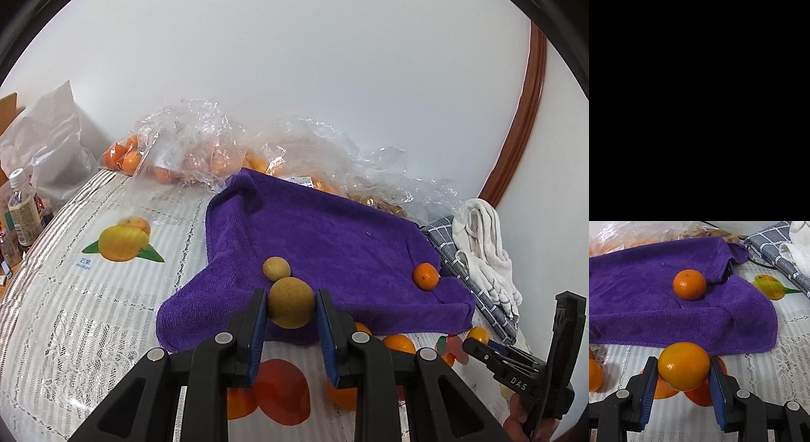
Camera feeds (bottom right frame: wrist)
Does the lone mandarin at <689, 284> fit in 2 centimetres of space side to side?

No

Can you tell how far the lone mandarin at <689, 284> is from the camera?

~19.8 centimetres

